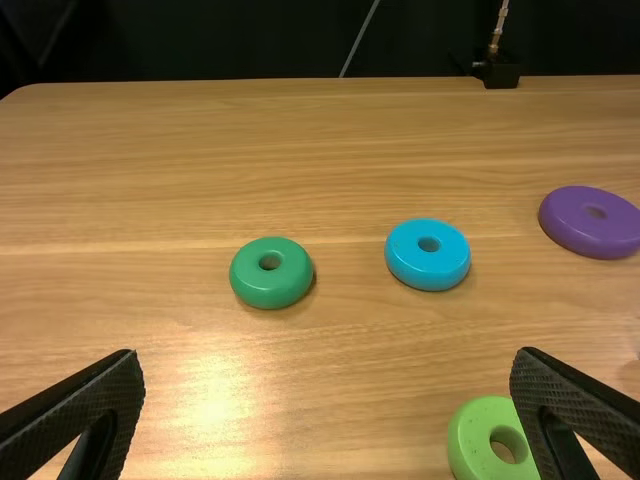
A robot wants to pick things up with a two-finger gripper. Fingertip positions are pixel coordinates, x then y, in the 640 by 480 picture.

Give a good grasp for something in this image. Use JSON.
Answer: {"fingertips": [[216, 285], [326, 270]]}

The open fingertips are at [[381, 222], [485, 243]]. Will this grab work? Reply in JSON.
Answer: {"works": false, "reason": "slips"}

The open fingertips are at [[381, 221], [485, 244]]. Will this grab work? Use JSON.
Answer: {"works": false, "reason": "slips"}

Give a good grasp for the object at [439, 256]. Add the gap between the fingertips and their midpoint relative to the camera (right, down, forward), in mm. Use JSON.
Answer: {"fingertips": [[371, 246], [482, 274]], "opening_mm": 83, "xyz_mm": [76, 16, 291]}

